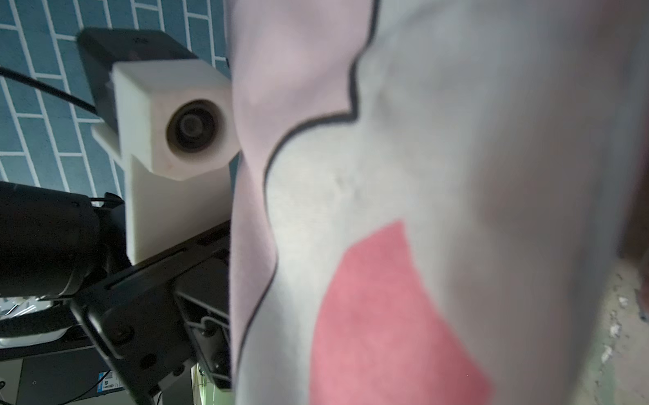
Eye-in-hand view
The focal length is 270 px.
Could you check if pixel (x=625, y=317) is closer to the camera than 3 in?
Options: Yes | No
No
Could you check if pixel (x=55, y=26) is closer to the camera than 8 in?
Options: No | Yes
No
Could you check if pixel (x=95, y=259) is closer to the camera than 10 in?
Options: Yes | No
Yes
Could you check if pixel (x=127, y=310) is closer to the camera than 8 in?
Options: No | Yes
Yes
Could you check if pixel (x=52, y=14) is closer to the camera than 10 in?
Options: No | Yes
No
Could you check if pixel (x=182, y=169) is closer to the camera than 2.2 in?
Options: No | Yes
No
